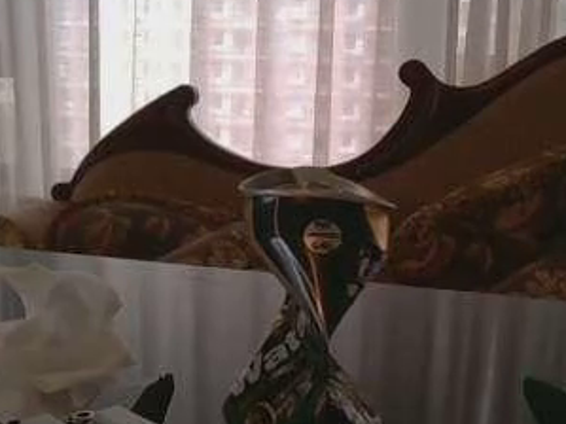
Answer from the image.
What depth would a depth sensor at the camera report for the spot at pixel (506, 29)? 2.17 m
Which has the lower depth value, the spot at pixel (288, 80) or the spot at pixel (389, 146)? the spot at pixel (389, 146)
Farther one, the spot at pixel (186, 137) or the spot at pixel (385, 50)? the spot at pixel (385, 50)
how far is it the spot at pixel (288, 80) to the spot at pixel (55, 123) 0.82 m
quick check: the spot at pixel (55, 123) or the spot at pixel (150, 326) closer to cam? the spot at pixel (150, 326)
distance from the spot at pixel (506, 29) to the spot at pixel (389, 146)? 0.74 m
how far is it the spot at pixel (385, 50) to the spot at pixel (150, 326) 1.97 m
